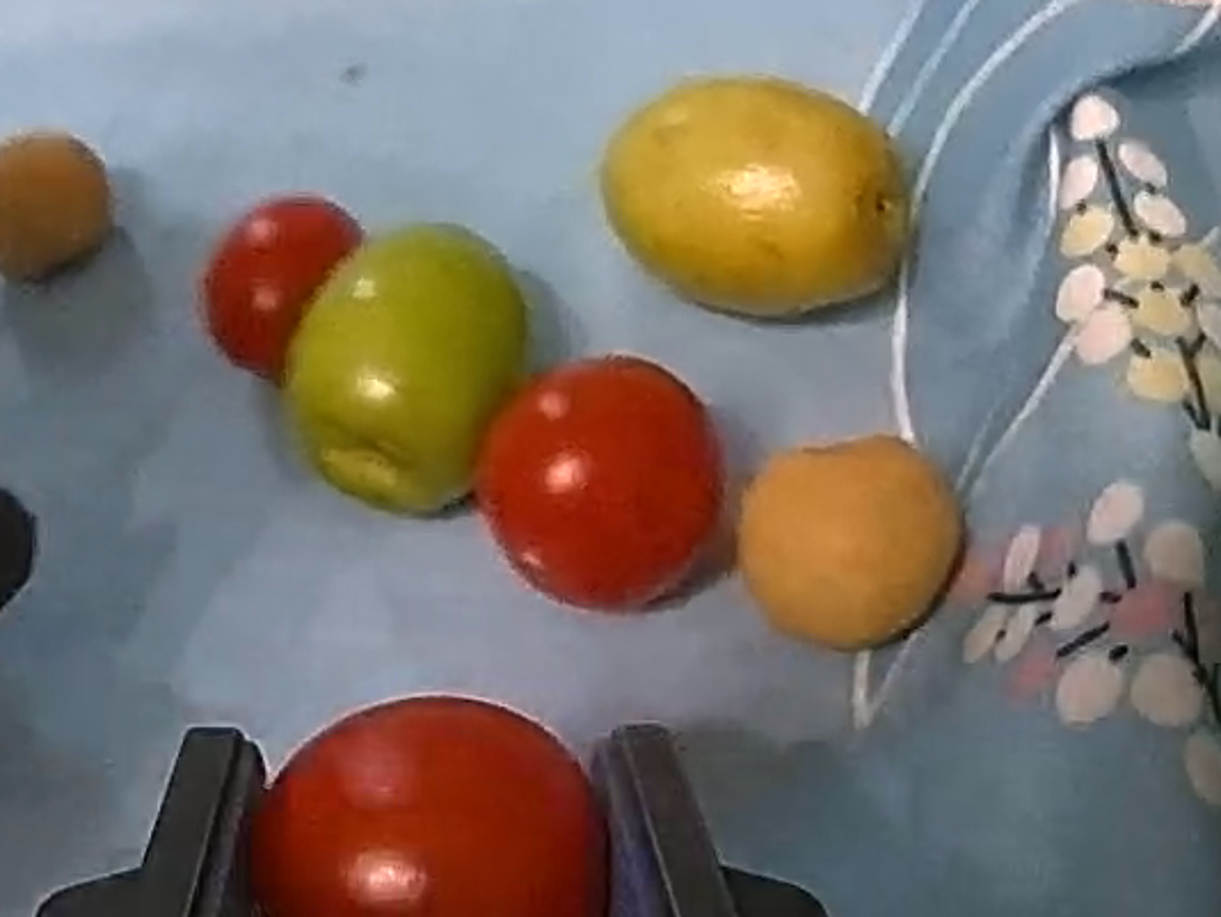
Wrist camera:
(1) If the small tan fruit seen at <847, 533> got shoved toward the cherry tomato seen at <428, 842>, would it move to the right from the camera's view?
Solution: no
(2) If the image were wrongly displayed as its mirror image, which way would one look from the green fruit seen at <403, 357> to find the small tan fruit seen at <847, 533>, right or left?
Solution: left
(3) Pushing the green fruit seen at <403, 357> leftward: does that bring it nearer the image centre?
Solution: no
(4) Moving straight from the camera at a steady speed, which of the cherry tomato seen at <428, 842> or the green fruit seen at <403, 357> would be reached later?
Solution: the green fruit
